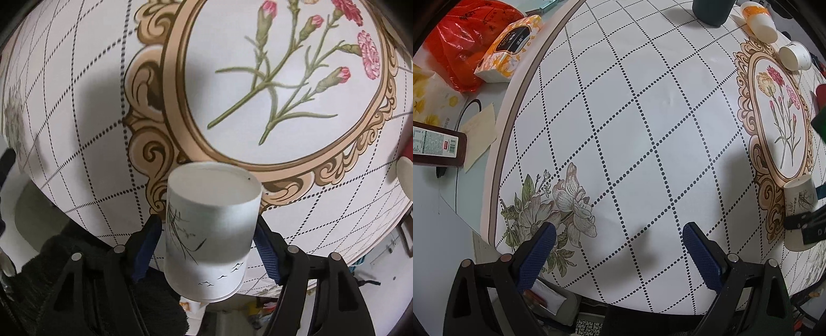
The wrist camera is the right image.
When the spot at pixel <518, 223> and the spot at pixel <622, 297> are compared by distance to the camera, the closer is the spot at pixel <622, 297>.
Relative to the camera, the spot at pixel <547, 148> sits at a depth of 19 centimeters.
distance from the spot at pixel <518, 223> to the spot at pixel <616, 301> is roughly 17 centimeters
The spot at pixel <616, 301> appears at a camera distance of 16 centimeters.
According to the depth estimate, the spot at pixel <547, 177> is 19 centimeters from the camera.
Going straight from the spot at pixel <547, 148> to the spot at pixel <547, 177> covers 4 centimeters.
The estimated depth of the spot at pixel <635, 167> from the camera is 17 centimeters.
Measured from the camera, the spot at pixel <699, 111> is 17 centimeters away.
